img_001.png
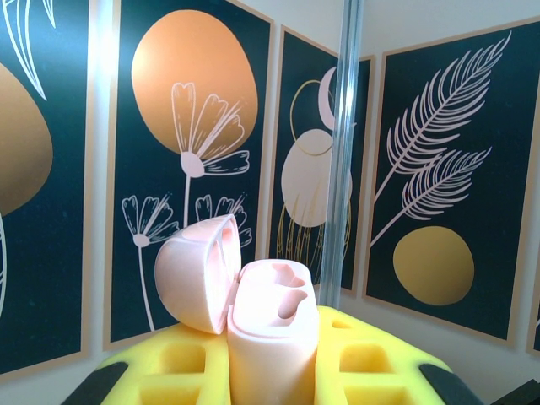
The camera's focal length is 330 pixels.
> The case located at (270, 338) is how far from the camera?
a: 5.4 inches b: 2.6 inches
b
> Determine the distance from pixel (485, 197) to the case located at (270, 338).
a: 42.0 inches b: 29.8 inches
b
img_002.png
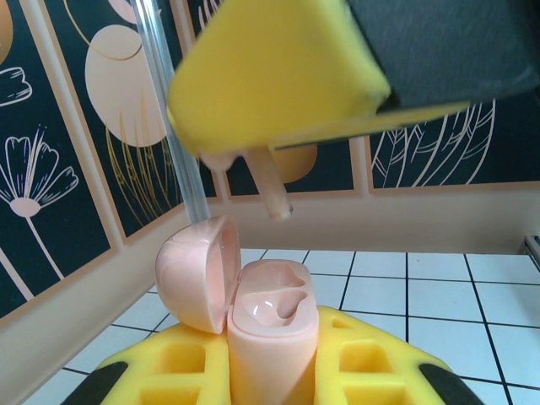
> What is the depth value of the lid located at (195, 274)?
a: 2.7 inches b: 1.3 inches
a
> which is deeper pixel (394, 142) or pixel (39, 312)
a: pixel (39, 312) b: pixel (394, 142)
b
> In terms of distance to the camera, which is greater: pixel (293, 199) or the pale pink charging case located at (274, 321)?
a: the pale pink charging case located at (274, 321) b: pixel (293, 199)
b
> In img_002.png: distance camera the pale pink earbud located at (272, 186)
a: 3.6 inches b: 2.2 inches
a
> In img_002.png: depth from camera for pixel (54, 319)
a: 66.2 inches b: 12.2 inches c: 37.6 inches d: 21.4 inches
d
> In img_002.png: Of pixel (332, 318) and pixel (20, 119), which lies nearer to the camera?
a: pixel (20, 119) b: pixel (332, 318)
b
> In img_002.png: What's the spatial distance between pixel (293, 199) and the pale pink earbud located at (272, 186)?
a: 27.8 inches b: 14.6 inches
a
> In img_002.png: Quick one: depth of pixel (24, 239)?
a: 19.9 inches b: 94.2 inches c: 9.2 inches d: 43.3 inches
a
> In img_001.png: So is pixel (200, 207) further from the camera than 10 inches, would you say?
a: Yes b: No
a
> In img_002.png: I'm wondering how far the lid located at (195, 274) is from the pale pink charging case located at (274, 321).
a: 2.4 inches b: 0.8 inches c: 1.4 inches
b
